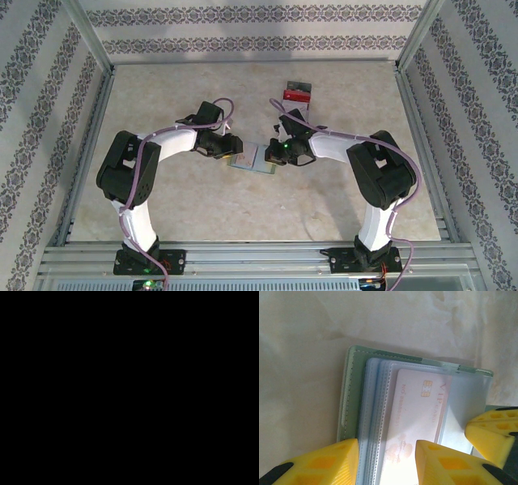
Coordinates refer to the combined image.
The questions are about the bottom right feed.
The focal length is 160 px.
**Question:** How close are the fingertips to the pale pink credit card at (421, 408), distance-wise in cm? Reply in plain English.
**Answer:** 4 cm from the fingertips.

**Question:** Check the distance from my fingertips to the green cover at (350, 396). Give it in cm. Reply in plain English.
**Answer:** 4 cm, roughly.

